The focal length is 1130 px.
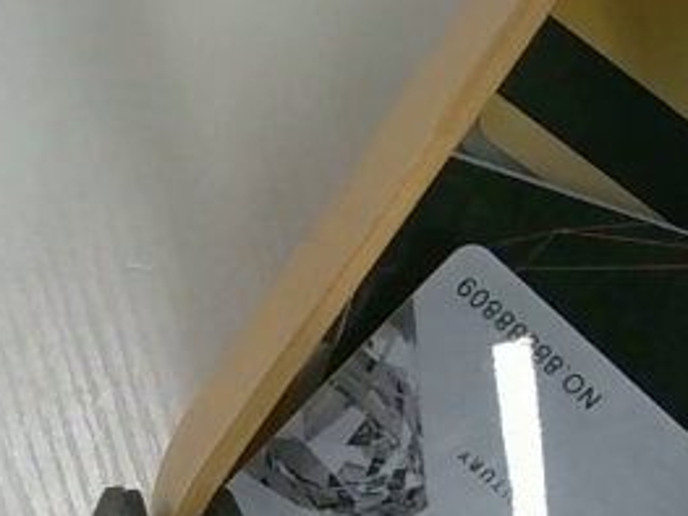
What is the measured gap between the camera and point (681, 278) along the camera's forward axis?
159 millimetres

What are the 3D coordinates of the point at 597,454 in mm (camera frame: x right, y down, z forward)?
(33, 26, 152)

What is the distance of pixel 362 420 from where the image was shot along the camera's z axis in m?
0.15

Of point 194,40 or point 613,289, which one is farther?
point 194,40

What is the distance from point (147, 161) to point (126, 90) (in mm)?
12

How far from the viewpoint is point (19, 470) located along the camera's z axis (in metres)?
0.19

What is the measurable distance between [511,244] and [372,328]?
22 millimetres

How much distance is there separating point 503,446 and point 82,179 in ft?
0.28

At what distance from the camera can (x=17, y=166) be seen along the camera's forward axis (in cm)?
18.7

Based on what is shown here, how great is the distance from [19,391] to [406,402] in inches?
2.95

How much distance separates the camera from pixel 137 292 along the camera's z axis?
187 mm

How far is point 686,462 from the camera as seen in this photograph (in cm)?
15.5

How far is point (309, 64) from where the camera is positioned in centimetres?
18.8

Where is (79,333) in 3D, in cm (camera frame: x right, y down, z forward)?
(-4.5, 1.3, 18.7)

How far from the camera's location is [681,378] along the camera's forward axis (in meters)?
0.16

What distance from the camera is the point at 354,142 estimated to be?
0.19m

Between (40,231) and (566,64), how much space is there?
8.7 centimetres

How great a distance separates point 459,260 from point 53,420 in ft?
0.26

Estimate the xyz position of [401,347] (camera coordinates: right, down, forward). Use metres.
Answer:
(0.007, 0.012, 0.147)
